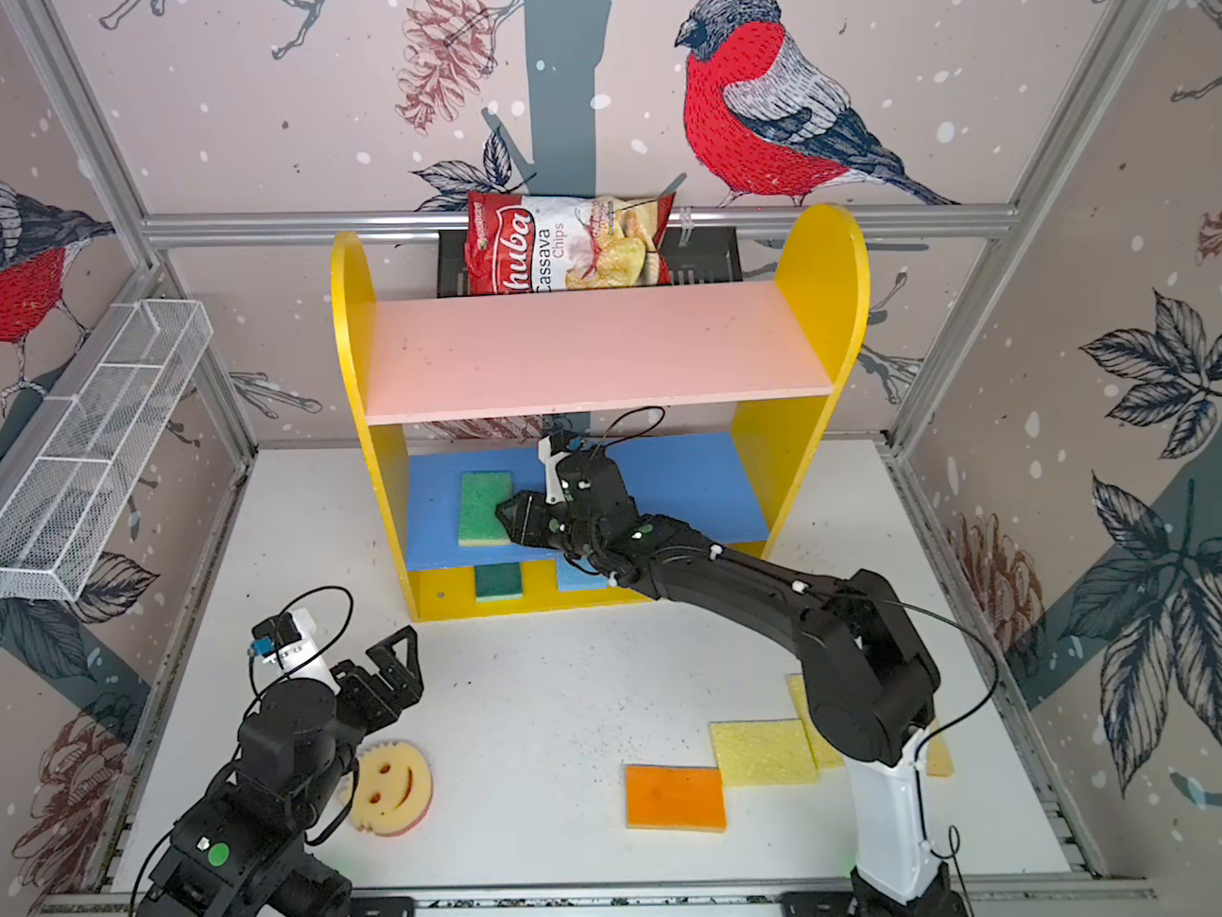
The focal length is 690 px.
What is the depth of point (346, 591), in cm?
56.0
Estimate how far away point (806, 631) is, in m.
0.532
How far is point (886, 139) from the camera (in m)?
0.893
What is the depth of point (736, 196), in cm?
95.2
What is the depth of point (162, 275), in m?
0.976
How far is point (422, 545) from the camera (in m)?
0.915
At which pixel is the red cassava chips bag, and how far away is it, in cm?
(518, 245), 88.3 cm
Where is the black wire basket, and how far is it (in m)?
(698, 252), 0.950 m
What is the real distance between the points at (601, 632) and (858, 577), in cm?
47.8
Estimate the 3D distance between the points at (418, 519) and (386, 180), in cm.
46.0
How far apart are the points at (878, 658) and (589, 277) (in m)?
0.575
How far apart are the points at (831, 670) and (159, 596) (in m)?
0.931
